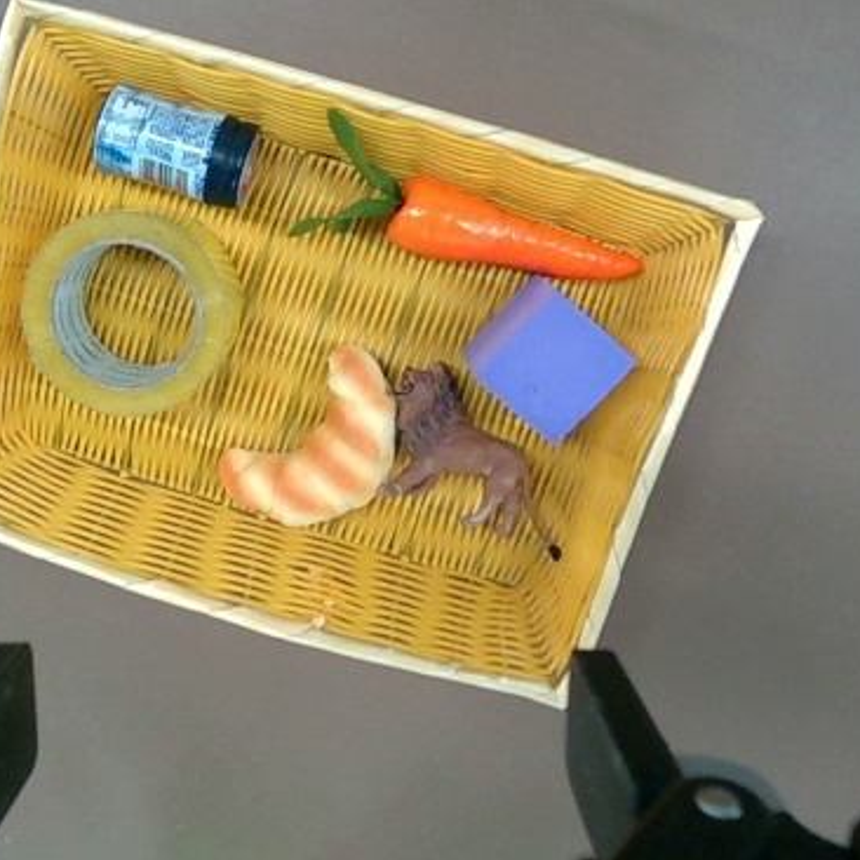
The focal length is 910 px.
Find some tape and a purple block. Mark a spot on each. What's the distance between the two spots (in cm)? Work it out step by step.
Tape: pixel (125, 388), depth ≈ 49.5 cm
Purple block: pixel (543, 358), depth ≈ 47.0 cm
Offset across the image ≈ 22.3 cm
Depth offset = 49.5 - 47.0 = 2.5 cm
Total distance = √(offset across the image² + depth offset²) = √(22.3² + 2.5²) = 22.4 cm
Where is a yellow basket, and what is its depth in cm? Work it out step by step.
Location: (121, 501)
Opposite edges: (238, 622), (389, 98)
Size in pixels = √((389 - 238)² + (622 - 98)²) = 545 px
Actual size ≈ 29.1 cm
Distance = focal length × actual size / size in pixels = 910 × 29.1 / 545 = 48.6 cm
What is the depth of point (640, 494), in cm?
48.1
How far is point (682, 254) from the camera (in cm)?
48.9
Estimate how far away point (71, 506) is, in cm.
52.6
